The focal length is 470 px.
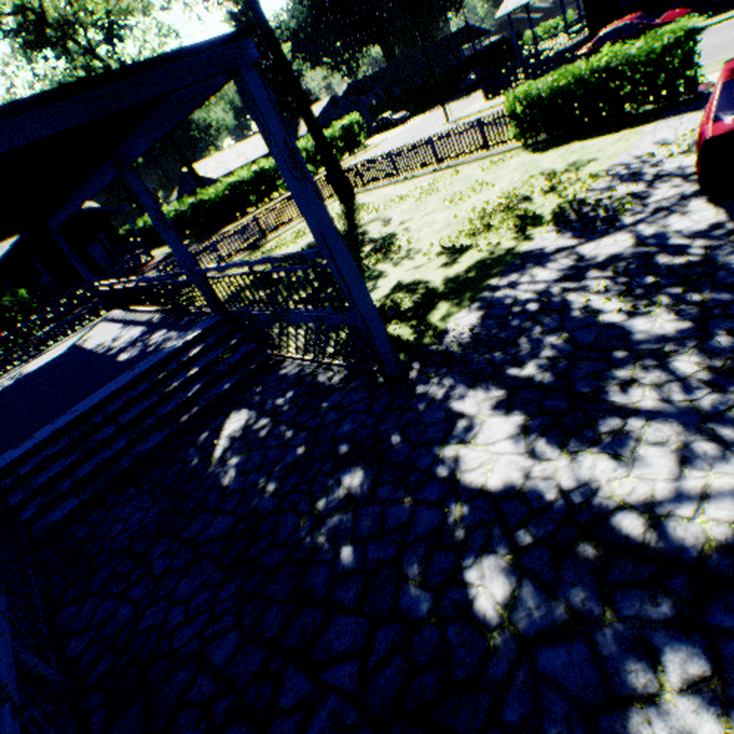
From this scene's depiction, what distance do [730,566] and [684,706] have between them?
95 centimetres

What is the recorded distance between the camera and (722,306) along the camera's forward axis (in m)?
5.03

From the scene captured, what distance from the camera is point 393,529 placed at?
4549 mm

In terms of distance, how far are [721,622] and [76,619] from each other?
6.26m

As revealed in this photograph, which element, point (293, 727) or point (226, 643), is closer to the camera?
point (293, 727)

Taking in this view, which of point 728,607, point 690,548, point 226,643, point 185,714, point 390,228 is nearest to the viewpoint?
point 728,607

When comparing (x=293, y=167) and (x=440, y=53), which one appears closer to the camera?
(x=293, y=167)

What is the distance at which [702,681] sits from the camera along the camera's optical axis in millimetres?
2612

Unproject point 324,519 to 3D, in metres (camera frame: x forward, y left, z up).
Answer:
(5.10, 0.45, -1.62)

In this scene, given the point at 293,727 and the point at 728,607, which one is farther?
the point at 293,727

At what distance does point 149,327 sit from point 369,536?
32.9ft

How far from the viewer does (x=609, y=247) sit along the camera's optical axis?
24.0ft

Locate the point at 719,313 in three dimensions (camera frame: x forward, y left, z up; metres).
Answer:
(4.95, -3.85, 0.58)

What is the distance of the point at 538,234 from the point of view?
29.6 ft

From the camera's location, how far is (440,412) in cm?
572

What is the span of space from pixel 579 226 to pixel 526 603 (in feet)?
23.5

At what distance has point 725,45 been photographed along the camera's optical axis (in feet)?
51.6

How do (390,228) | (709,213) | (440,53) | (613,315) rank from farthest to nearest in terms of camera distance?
(440,53), (390,228), (709,213), (613,315)

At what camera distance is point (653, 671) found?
2751 mm

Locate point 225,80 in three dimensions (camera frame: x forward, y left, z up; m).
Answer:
(5.40, 1.60, 3.27)

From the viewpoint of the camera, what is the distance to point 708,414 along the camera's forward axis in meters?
4.00

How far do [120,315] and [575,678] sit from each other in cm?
1686

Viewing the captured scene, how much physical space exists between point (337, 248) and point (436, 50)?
77501 mm
